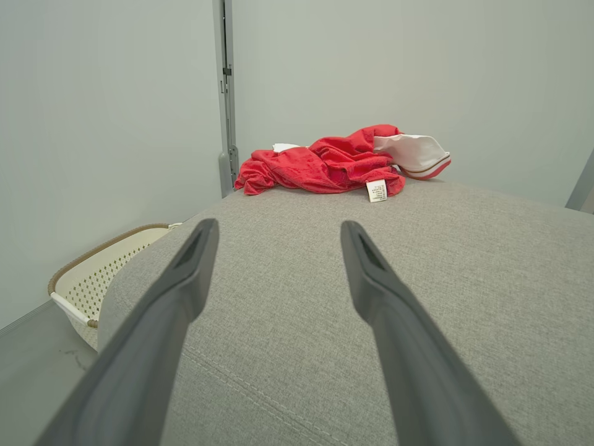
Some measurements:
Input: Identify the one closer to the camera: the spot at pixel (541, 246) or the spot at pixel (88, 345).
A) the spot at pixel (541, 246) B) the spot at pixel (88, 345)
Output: A)
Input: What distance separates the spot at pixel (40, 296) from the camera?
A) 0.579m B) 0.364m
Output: A)
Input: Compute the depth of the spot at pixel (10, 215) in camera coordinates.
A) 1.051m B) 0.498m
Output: B)
